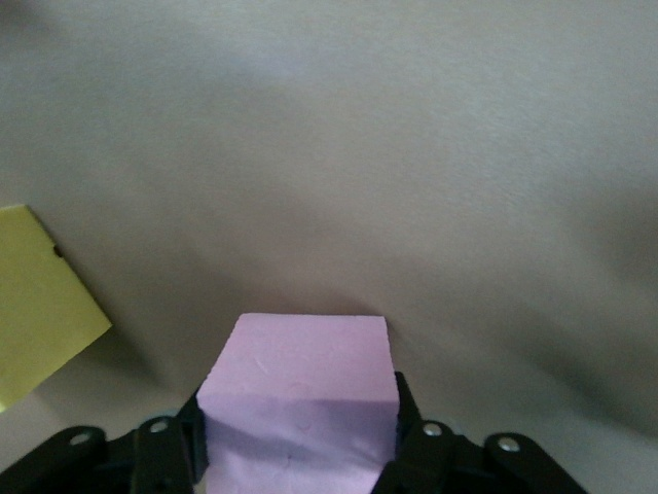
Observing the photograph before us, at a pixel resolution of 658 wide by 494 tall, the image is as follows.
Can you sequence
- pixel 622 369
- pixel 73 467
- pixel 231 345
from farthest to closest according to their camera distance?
pixel 622 369 > pixel 231 345 > pixel 73 467

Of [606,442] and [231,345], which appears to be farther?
[606,442]

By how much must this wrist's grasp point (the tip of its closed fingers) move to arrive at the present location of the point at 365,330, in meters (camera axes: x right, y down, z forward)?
(0.023, -0.031, -0.007)

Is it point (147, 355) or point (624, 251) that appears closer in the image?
point (624, 251)

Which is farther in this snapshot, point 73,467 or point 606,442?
point 606,442

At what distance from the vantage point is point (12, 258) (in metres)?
0.147

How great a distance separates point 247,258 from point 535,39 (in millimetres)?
135

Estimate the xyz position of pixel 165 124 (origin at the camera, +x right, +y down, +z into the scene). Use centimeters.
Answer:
(-6.4, -4.9, 15.2)

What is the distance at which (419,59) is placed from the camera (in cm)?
14.3

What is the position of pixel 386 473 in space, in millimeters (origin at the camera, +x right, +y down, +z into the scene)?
(12, 49, 87)

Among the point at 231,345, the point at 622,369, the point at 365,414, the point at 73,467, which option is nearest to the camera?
the point at 73,467

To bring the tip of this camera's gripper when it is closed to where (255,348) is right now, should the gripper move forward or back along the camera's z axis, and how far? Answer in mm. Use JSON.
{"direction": "back", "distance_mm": 21}

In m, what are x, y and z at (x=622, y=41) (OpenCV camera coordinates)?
(0.102, -0.074, 0.139)

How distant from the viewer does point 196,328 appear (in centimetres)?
17.5

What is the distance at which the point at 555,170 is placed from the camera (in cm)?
15.2

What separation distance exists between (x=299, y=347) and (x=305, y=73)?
10.0 cm

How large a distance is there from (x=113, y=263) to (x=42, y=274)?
0.025 m

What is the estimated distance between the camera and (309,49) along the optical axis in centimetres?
14.4

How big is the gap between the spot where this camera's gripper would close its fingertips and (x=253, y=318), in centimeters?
4.1

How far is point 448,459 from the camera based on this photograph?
0.332 feet

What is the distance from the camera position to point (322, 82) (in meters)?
0.146

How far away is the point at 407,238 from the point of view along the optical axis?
0.161 meters

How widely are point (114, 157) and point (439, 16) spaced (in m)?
0.133

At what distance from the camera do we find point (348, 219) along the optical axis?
0.160m

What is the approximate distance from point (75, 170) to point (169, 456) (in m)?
0.122

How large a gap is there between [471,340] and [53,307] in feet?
0.556

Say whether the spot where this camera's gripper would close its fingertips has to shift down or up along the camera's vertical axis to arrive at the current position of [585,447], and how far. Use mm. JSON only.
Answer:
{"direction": "down", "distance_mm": 29}
